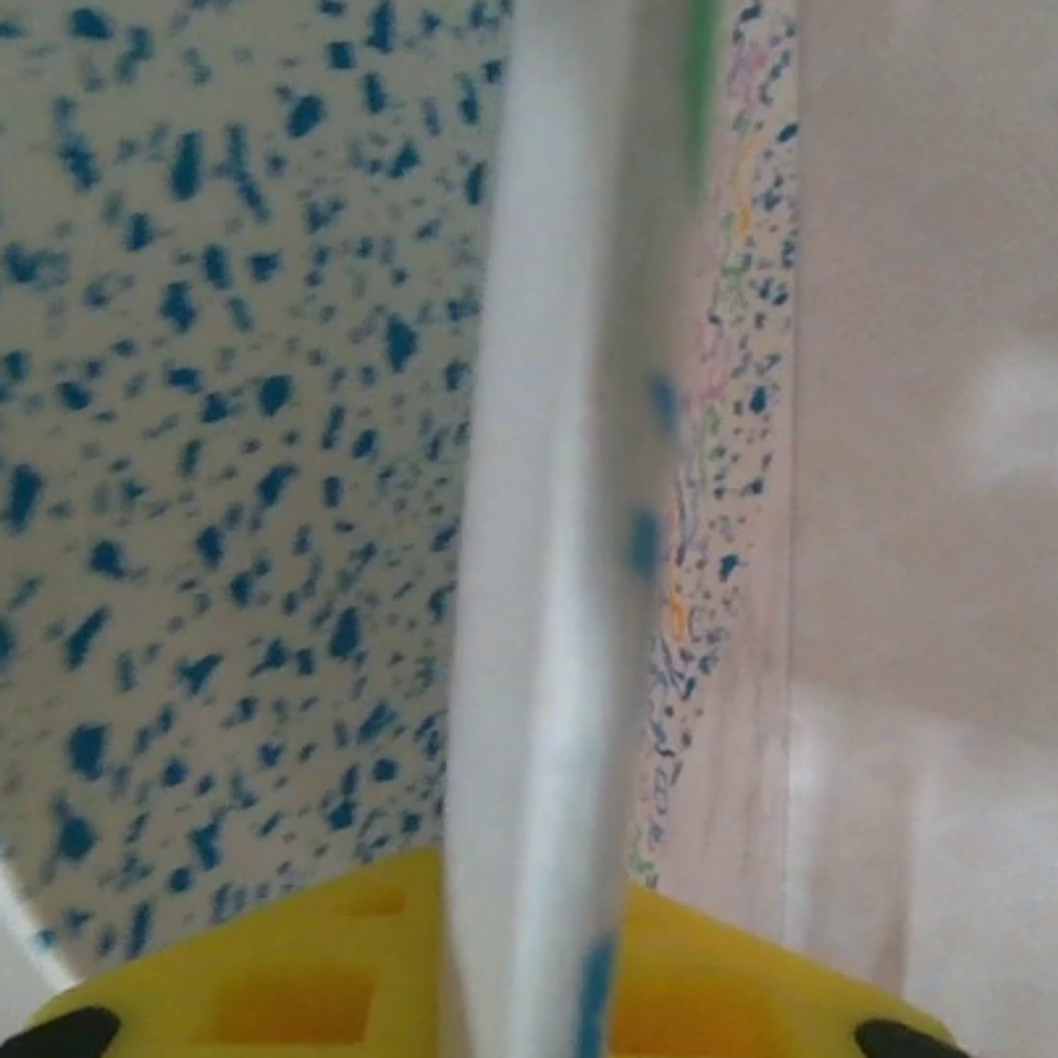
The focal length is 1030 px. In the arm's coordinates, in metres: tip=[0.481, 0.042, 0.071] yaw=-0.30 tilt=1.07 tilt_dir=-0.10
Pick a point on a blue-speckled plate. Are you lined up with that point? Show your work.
Blue-speckled plate: pixel (179, 192)
Spot straight below the gripper: (137, 780)
Offset right in the picture ≈ 0.013 m
Offset up in the picture ≈ 0.063 m
Picture right, in the arm's axes = (cos(yaw), sin(yaw)) = (cos(-0.30), sin(-0.30)) = (0.955, -0.296)
Picture up, in the arm's axes = (-sin(yaw), cos(yaw)) = (0.296, 0.955)
Move = offset right × picture right + offset up × picture up = 0.013 × (0.955, -0.296) + 0.063 × (0.296, 0.955) = (0.031, 0.056) m
Target = tip + move = (0.481, 0.042) + (0.031, 0.056) = (0.512, 0.098) m
Distance to move = √(0.031² + 0.056²) = 0.064 m
Lined up (within 0.02 m)? 0.064 ≥ 0.02, so no
